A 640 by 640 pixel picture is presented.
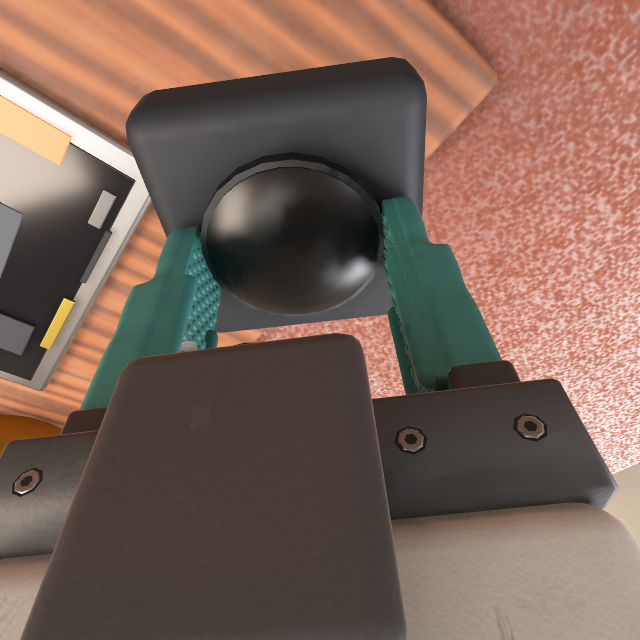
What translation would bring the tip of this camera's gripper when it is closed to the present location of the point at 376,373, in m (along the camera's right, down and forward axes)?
(0.061, 0.075, 0.265)

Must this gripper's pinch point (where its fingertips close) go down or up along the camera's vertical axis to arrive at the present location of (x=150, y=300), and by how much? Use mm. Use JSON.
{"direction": "down", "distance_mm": 20}

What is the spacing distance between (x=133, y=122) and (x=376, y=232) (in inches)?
3.07

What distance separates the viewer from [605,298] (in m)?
0.366

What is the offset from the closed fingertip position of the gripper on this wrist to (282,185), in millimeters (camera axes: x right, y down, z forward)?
(-2, -14, -26)

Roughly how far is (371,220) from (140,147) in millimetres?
71

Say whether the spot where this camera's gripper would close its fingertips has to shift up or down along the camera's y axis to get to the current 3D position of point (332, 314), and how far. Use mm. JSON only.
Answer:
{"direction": "down", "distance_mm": 23}

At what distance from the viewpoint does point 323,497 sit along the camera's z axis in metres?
0.041

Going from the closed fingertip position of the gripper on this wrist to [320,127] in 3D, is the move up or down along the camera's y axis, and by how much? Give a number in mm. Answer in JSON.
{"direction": "up", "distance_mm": 30}

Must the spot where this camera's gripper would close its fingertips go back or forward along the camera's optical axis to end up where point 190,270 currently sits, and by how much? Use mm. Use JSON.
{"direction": "back", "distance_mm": 23}

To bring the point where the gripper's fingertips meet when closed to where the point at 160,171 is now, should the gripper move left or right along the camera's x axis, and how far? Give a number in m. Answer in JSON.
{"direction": "left", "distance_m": 0.040}

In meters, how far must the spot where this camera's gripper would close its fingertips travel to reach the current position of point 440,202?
0.180

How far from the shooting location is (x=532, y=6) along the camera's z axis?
22.9 cm

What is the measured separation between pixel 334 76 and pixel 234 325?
96mm

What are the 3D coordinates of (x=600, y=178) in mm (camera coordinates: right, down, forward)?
(182, -92, 294)

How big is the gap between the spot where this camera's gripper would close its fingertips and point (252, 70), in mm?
131

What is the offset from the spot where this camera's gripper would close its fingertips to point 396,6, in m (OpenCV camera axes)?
(0.045, -0.124, 0.060)

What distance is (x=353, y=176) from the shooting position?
0.136 meters

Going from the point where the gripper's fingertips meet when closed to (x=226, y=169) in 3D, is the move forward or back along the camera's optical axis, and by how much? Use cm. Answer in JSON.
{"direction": "back", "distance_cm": 1.9}

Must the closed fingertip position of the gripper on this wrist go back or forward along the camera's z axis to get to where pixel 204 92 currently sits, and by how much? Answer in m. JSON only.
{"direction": "back", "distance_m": 0.023}
